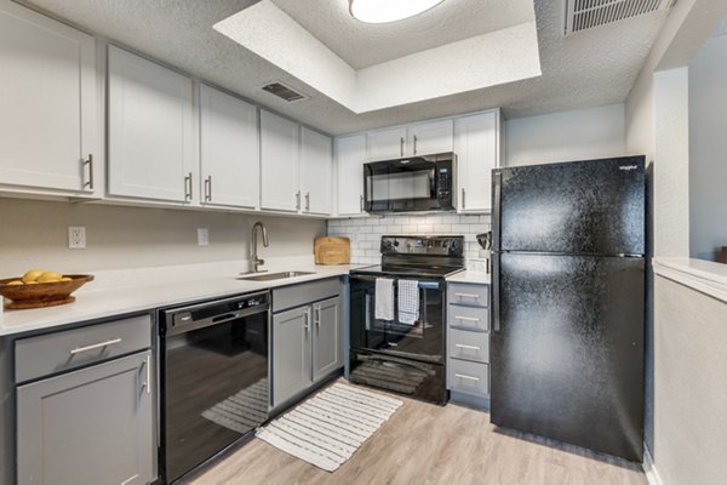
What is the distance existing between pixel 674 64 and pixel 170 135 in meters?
2.69

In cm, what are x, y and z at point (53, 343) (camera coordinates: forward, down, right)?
(126, 37, -114)

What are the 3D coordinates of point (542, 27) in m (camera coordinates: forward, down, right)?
(1.65, -1.04, 0.86)

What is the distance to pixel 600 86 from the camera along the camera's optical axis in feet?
7.64

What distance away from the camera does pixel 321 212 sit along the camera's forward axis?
10.7ft

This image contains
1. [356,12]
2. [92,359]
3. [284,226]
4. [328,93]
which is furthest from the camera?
[284,226]

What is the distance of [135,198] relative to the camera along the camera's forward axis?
1.82 meters

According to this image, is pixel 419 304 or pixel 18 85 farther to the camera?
pixel 419 304

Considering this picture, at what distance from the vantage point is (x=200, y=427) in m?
1.75

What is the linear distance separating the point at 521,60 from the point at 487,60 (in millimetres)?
216

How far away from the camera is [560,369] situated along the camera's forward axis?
1.95 metres

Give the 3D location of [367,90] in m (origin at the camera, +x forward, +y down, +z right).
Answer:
(2.74, -1.22, 0.03)

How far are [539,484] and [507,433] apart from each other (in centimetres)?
45

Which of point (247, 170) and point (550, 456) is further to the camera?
point (247, 170)

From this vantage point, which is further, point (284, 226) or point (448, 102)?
point (284, 226)

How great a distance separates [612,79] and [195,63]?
8.54ft

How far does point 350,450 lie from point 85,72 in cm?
237

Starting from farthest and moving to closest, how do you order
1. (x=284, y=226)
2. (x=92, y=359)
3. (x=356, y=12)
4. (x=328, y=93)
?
(x=284, y=226) → (x=328, y=93) → (x=356, y=12) → (x=92, y=359)

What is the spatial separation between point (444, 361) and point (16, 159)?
255cm

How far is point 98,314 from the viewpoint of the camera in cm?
135

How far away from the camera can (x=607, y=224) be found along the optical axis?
1.83 meters

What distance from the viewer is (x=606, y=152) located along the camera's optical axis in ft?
8.92

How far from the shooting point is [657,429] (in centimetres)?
169
